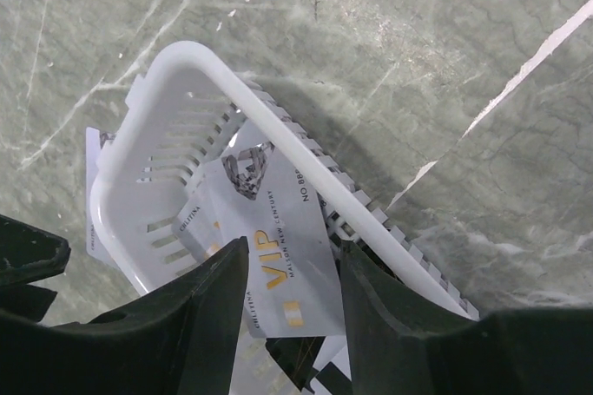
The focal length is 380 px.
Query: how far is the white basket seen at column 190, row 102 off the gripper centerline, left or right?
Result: left by 0.042 m
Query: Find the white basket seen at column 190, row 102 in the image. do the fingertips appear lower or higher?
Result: lower
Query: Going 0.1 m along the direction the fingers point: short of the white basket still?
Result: no
